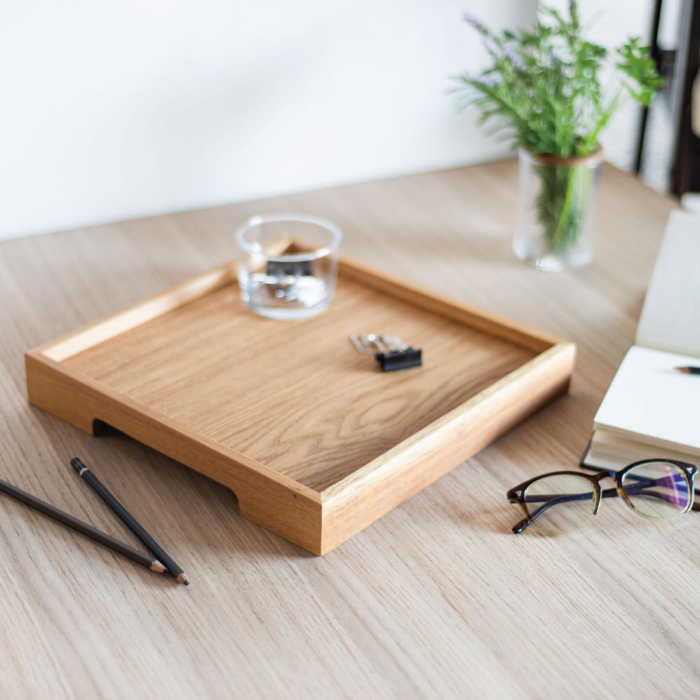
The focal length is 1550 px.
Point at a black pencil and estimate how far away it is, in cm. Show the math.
Position in the image: (129, 520)
Edge pixels: (72, 460), (188, 584)
Size in pixels = √((188 − 72)² + (584 − 460)²) = 170 px
Physical size ≈ 11.7 cm
Distance from the camera = focal length × physical size ÷ size in pixels = 1550 × 11.7 ÷ 170 = 106.7 cm
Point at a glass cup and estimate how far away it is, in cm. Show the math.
Position in the image: (288, 264)
Edge pixels: (281, 318), (295, 213)
Size in pixels = √((295 − 281)² + (318 − 213)²) = 106 px
Physical size ≈ 8.8 cm
Distance from the camera = focal length × physical size ÷ size in pixels = 1550 × 8.8 ÷ 106 = 128.7 cm
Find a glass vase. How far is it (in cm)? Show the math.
Position in the image: (556, 210)
Edge pixels: (549, 271), (562, 158)
Size in pixels = √((562 − 549)² + (271 − 158)²) = 114 px
Physical size ≈ 10.4 cm
Distance from the camera = focal length × physical size ÷ size in pixels = 1550 × 10.4 ÷ 114 = 141.4 cm
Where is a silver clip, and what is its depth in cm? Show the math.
Position in the image: (387, 351)
Edge pixels: (350, 337), (421, 362)
Size in pixels = √((421 − 350)² + (362 − 337)²) = 75 px
Physical size ≈ 5.9 cm
Distance from the camera = focal length × physical size ÷ size in pixels = 1550 × 5.9 ÷ 75 = 121.9 cm
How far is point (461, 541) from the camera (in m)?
1.063
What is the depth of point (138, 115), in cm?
146.8
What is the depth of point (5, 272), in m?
1.389
